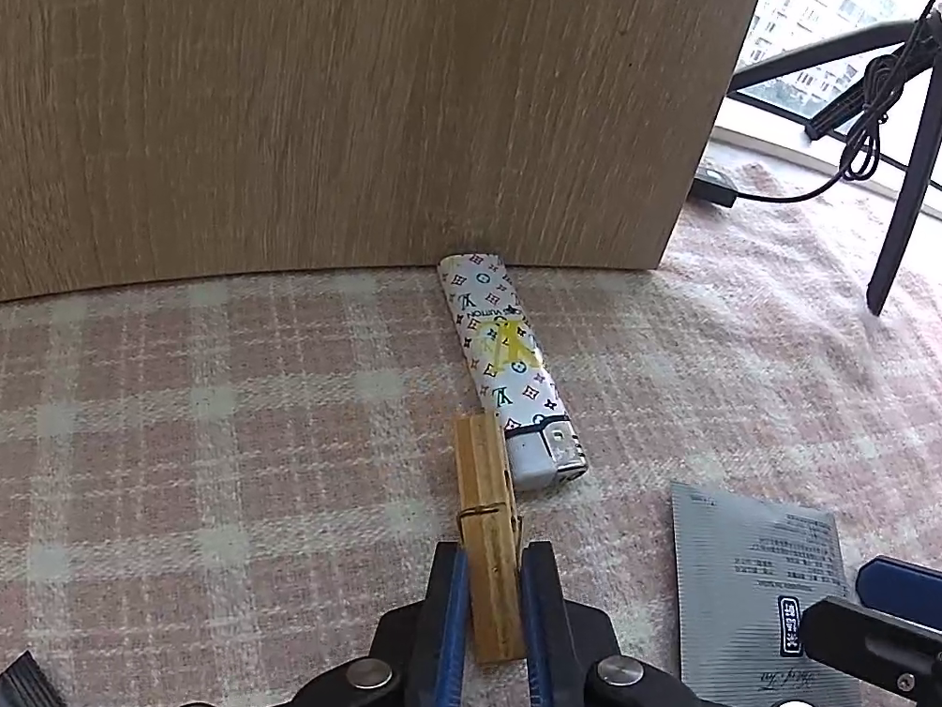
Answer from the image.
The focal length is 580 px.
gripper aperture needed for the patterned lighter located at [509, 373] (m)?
0.022m
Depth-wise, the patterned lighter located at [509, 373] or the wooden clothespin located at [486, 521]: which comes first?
the wooden clothespin
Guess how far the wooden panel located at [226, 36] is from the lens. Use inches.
4.4in
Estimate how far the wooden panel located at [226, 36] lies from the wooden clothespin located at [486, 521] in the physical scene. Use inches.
5.4in
